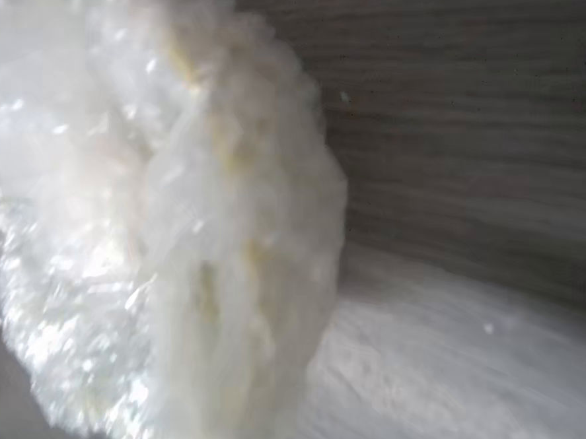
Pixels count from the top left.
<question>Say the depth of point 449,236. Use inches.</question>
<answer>4.7</answer>
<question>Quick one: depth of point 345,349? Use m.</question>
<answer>0.145</answer>
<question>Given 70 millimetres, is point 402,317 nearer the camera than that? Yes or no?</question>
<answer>no</answer>
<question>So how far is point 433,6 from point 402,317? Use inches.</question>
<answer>2.8</answer>
